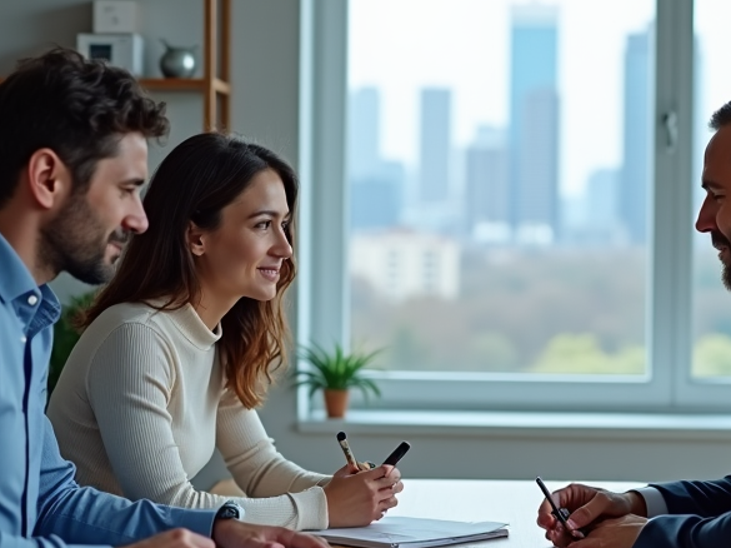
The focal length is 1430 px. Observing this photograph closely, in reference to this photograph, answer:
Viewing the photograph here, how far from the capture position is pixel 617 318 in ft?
14.2

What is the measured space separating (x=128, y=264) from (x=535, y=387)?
6.86 feet

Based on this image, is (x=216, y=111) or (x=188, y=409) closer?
(x=188, y=409)

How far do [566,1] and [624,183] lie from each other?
578 mm

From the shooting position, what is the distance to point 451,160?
439 centimetres

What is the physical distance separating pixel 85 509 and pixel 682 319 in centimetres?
262

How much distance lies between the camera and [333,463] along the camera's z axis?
13.3 feet

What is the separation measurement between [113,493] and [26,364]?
1.92 feet

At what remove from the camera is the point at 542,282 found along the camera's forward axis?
4369 mm

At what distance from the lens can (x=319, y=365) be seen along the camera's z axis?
13.4 ft

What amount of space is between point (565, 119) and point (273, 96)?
909 millimetres

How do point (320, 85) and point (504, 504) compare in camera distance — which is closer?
point (504, 504)

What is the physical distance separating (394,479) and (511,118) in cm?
233

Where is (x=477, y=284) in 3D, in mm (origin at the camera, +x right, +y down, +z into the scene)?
(347, 33, 4387)

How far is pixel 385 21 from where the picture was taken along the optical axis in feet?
14.3

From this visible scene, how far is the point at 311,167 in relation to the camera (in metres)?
4.30

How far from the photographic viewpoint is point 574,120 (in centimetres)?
433

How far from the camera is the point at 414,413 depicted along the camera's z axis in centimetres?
425

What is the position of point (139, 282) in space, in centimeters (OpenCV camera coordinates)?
(-38, 1, 244)

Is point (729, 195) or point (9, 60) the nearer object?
point (729, 195)

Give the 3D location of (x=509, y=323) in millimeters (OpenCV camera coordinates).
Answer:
(441, 152, 4366)
